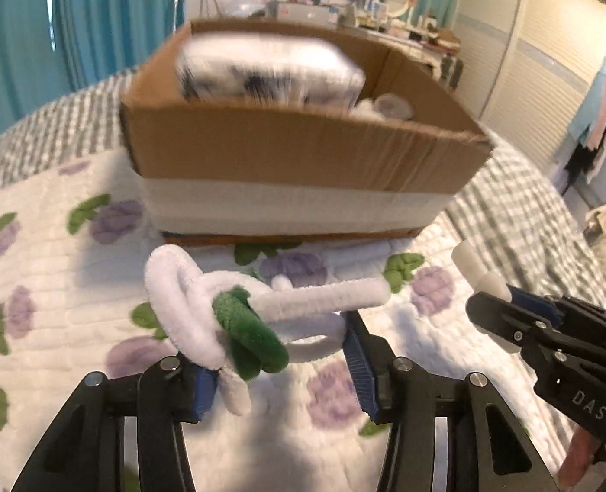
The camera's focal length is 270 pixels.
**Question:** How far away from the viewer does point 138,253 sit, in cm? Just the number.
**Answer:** 15.9

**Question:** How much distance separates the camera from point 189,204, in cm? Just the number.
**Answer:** 12.9

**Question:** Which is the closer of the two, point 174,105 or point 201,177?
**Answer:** point 174,105

